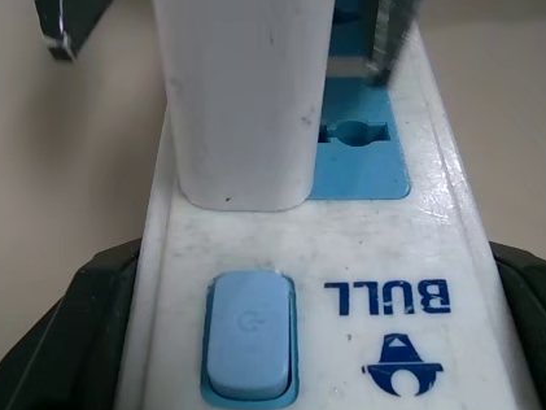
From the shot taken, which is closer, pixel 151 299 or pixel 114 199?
pixel 151 299

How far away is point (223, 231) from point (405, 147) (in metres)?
0.037

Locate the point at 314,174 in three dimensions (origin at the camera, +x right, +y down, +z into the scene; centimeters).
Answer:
(0.7, -0.5, 8.7)

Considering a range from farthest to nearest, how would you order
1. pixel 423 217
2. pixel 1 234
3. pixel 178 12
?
1. pixel 1 234
2. pixel 423 217
3. pixel 178 12

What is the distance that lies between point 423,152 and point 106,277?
58 mm

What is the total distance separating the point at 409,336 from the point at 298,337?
0.015m

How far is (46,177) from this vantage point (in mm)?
125

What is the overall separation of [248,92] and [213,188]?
0.061 ft

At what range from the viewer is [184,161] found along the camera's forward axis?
0.079 meters

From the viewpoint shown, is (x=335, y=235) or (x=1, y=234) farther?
(x=1, y=234)

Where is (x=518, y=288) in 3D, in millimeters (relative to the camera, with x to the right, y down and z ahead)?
(36, 12, 77)

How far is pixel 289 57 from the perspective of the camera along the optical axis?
0.212 feet

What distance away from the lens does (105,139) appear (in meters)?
0.134

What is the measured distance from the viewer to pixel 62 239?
0.375ft

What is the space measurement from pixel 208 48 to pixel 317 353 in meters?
0.043

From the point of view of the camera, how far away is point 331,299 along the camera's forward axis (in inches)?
2.87

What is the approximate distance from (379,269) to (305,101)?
0.088ft

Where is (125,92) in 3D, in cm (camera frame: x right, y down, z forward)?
(-4.2, -3.2, 14.5)

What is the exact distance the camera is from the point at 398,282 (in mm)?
75

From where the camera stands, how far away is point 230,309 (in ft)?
0.231

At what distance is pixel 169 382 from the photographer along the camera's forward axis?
6.7cm

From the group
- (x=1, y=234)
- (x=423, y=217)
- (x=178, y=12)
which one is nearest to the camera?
(x=178, y=12)
